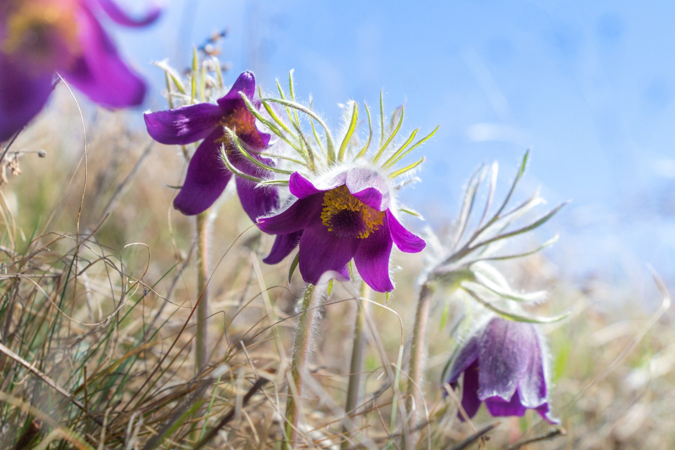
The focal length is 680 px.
Looking at the feathery green bract located at (349, 132) and the flower stalk located at (202, 288), the camera sits closer to the feathery green bract.
The yellow stamen located at (352, 205) is at a depth of 18.7 cm.
Looking through the camera, pixel (297, 226) is about 18.9 cm away.
Of pixel (436, 290) and the purple flower bell shape located at (340, 226), nearest the camera position is the purple flower bell shape located at (340, 226).
